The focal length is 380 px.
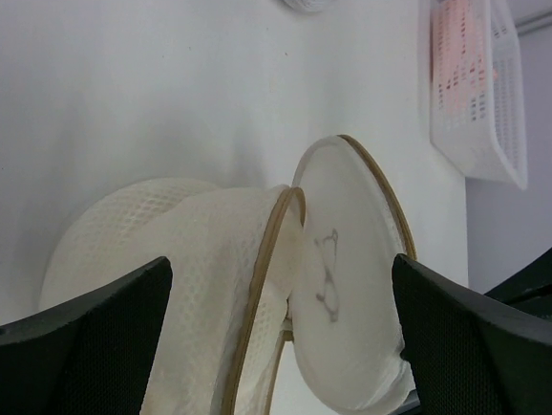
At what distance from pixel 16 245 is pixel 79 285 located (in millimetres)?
35

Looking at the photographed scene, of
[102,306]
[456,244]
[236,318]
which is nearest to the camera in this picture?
[102,306]

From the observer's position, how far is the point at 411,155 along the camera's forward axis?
56.5cm

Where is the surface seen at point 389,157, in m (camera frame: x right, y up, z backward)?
(0.154, 0.068, -0.507)

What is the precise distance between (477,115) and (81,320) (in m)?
0.603

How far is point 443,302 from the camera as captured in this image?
0.100 metres

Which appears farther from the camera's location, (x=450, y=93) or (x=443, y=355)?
(x=450, y=93)

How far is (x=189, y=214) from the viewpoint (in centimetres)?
19.9

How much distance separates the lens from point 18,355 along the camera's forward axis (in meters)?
0.065

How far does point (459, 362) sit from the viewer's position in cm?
9.0

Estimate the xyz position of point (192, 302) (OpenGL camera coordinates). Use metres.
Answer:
(-0.038, -0.043, -0.169)

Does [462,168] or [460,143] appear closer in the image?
[460,143]

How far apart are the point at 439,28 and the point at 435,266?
0.423m

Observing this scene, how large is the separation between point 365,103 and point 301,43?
130 millimetres

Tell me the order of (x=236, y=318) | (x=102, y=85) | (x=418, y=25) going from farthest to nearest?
(x=418, y=25) > (x=102, y=85) > (x=236, y=318)

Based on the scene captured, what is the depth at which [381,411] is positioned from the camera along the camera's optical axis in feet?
0.557

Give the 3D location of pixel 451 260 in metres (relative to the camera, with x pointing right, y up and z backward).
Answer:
(0.315, -0.095, -0.663)

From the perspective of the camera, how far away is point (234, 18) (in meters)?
0.313

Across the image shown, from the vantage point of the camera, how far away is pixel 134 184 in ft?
0.766

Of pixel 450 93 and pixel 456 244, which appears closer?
pixel 450 93

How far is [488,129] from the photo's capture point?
1.746 ft

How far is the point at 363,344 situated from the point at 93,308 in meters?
0.126

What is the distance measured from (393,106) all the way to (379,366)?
0.444 meters
